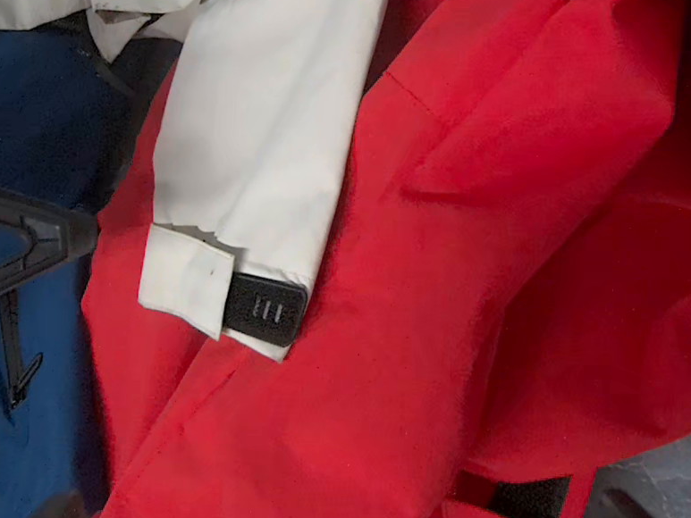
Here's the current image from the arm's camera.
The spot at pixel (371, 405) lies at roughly 7.1 inches from the camera.
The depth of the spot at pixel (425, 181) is 7.2 inches.
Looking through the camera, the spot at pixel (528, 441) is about 7.0 inches away.
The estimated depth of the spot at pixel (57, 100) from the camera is 15.8 inches.
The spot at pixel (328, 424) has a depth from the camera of 7.4 inches.
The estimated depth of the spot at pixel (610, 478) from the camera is 8.1 inches.
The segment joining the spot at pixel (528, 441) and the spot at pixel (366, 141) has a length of 4.0 inches.
